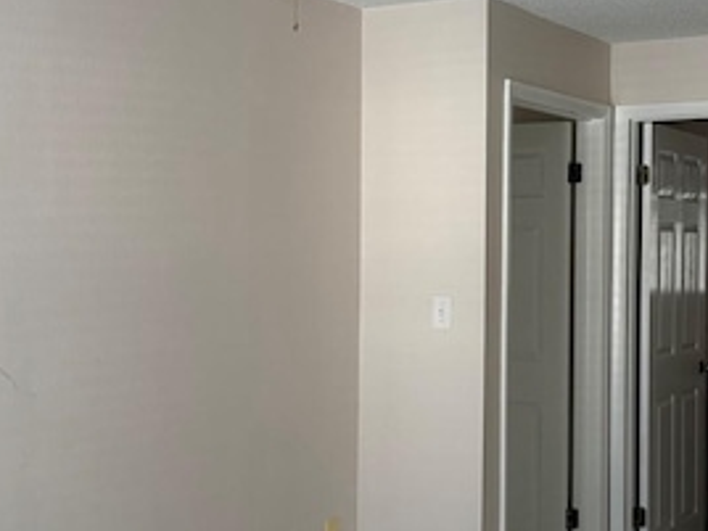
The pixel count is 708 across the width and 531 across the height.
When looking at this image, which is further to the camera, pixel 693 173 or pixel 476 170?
pixel 693 173

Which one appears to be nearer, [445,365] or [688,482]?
[445,365]

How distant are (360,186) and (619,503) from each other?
178cm

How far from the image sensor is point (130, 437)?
3.76 metres

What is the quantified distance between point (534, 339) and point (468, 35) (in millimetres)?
1511

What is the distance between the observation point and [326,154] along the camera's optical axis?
4576 mm

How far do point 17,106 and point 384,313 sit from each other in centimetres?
169

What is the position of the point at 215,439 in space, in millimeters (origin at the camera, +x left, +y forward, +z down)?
(434, 4081, 553)

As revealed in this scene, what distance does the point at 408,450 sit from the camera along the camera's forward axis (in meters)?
4.62

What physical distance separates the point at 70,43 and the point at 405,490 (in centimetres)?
200

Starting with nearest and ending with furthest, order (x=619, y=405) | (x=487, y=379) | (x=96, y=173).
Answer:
(x=96, y=173) → (x=487, y=379) → (x=619, y=405)

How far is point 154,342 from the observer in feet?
12.6

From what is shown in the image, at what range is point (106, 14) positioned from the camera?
3.70 m

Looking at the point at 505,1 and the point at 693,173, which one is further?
the point at 693,173

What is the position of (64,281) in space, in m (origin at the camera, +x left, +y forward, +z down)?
(0.78, 3.56, 0.04)

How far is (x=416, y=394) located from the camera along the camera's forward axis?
4.60 m

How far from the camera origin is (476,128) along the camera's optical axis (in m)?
4.47

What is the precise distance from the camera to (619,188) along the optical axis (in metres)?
5.25

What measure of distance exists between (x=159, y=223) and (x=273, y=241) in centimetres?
56

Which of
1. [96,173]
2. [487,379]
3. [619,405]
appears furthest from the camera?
[619,405]

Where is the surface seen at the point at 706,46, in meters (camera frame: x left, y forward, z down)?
(-1.43, 5.04, -0.89)

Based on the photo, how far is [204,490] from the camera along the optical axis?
159 inches

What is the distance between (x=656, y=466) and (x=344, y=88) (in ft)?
7.12
